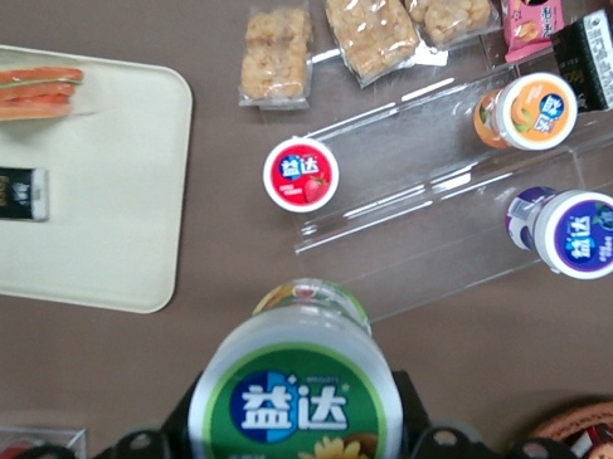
Q: Find the distance between the green gum at pixel (297, 426) and the camera. Answer in cm.
A: 12.1
Q: So how far away from us is the spot at (570, 240) in this picture, in cm?
A: 28.7
Q: Depth of the spot at (315, 105) from the viewer, in cm?
A: 51.1
Q: Work out how much farther the spot at (76, 210) lies from the camera than the spot at (583, 242) does. Answer in cm.
A: 26.0
Q: Find the distance between the spot at (315, 105) and the green gum at pixel (297, 426). Answer in cm.
A: 43.1
